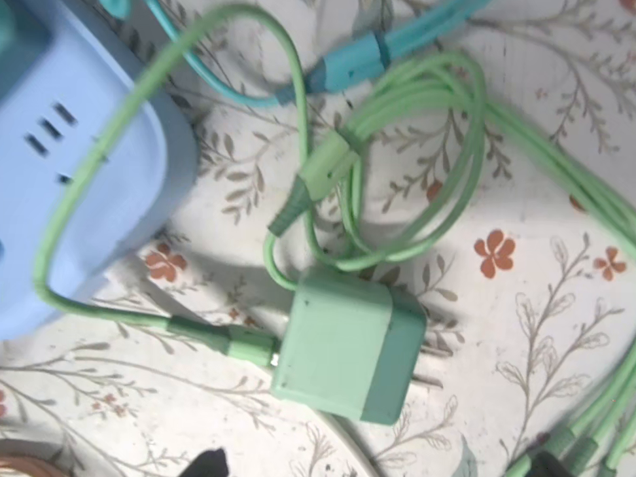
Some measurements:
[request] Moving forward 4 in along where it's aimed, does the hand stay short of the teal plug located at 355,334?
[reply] no
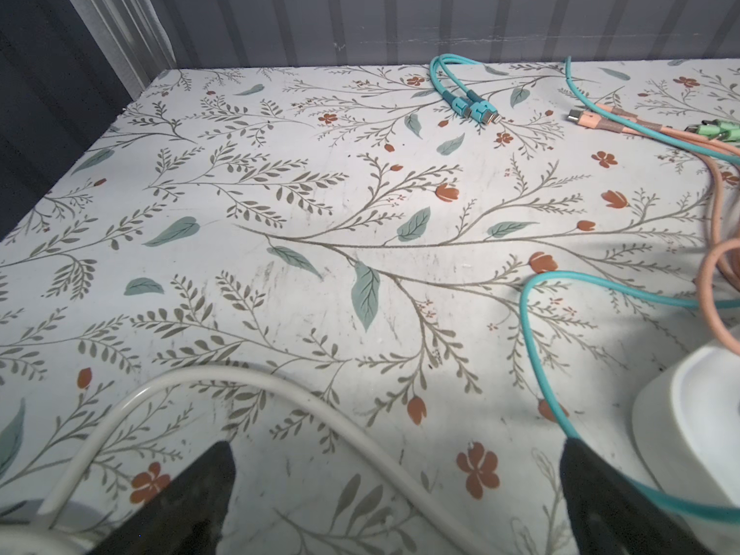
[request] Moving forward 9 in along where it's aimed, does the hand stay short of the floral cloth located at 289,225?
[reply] no
